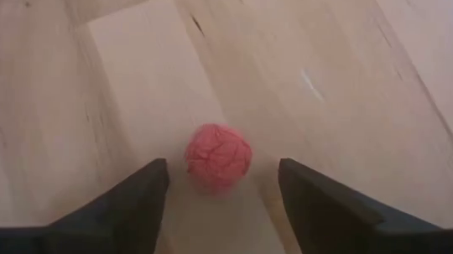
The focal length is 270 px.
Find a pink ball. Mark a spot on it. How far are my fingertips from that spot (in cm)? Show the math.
Where the fingertips would meet: pixel (227, 166), depth ≈ 10.9 cm
Pink ball: pixel (218, 149), depth ≈ 9.9 cm
Forward = object depth - fingertip depth = 9.9 - 10.9 = -1.0 cm
Right of the fingertips ≈ -0.4 cm
Down from the fingertips ≈ -0.8 cm
Straight-line distance = √(forward² + right² + down²) = √((-1.0)² + (-0.4)² + (-0.8)²) = 1.3 cm
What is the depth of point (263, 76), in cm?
12.0
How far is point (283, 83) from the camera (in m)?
0.120
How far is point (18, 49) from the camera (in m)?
0.116
